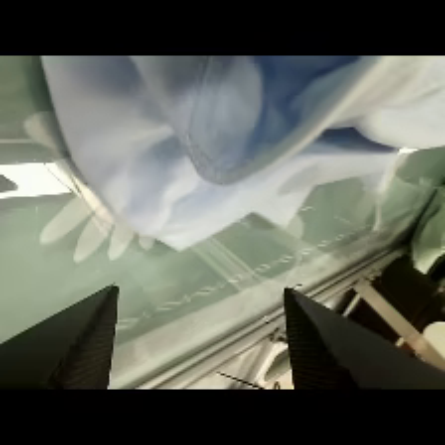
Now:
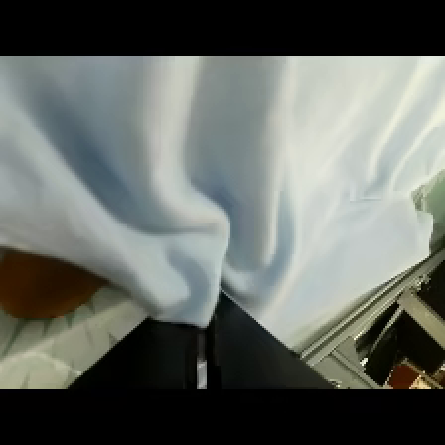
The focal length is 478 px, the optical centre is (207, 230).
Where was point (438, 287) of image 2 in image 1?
[386, 281]
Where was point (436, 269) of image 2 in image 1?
[385, 266]
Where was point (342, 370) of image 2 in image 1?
hidden
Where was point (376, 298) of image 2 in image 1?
[335, 281]
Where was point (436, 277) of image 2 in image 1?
[385, 273]
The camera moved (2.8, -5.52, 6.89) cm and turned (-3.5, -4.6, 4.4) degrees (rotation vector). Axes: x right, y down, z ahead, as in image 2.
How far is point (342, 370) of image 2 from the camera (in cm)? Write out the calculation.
Same point in image 1: hidden, so can't triangulate
Depth by eye: about 39.6 cm
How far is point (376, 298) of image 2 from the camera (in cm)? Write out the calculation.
Same point in image 1: (335, 281)
Lens distortion: small
Without the rotation = (335, 281) rotated by (3.5, 4.6, -4.4) degrees = (379, 241)
Shift in y = 241 - 298 = -57 px
Pixels from centre = 241 - 230 = 11 px
Depth = (focal length * move down - pixels from centre * move ahead) / shift = (478 * (-5.52) - 11 * 6.89) / (-57) = (-2638.56 - 75.79) / (-57) = -2714.35 / (-57) = 47.6 cm
